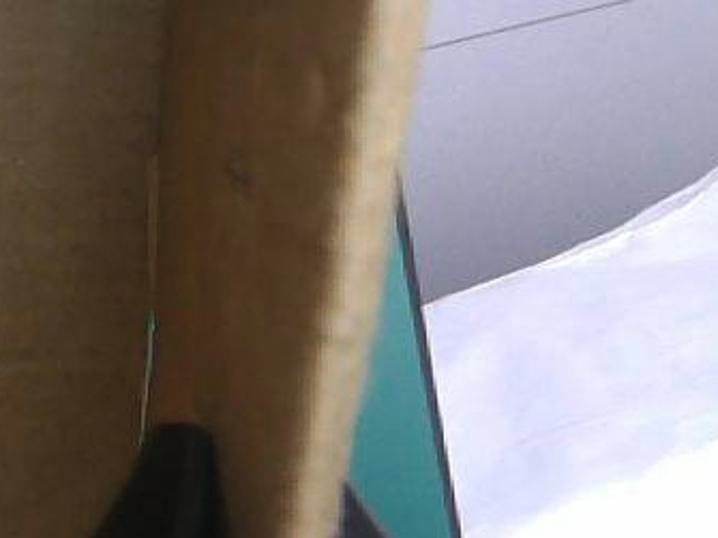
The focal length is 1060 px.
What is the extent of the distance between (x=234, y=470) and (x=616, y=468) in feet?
0.90

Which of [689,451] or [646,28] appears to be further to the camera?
[646,28]

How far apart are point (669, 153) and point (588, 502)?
0.30 metres

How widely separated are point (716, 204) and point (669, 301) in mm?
95

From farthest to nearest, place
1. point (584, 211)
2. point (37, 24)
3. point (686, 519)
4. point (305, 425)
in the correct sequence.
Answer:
1. point (584, 211)
2. point (686, 519)
3. point (37, 24)
4. point (305, 425)

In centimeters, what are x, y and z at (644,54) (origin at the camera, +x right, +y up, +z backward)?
(14.8, 11.3, -57.7)

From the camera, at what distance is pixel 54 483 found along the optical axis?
17.4cm

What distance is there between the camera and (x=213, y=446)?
0.363 feet

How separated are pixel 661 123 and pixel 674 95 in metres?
0.02

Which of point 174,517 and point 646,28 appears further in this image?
point 646,28

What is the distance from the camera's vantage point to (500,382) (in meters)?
0.41

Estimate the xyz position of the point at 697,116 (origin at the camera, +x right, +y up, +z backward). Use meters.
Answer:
(0.180, 0.082, -0.597)

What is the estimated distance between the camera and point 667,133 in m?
0.59

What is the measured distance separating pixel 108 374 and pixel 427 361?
56 mm

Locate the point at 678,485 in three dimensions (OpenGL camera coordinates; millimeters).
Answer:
(99, -68, -354)

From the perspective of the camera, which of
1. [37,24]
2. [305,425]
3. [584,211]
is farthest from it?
[584,211]

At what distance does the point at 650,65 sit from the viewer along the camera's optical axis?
58.0cm

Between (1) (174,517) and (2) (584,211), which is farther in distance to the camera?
(2) (584,211)

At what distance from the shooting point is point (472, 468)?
358 mm

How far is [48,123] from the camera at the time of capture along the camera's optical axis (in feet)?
0.53

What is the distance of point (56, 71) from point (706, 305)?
1.100ft

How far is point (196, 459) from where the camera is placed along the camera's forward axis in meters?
0.11

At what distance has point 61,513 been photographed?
0.574 ft
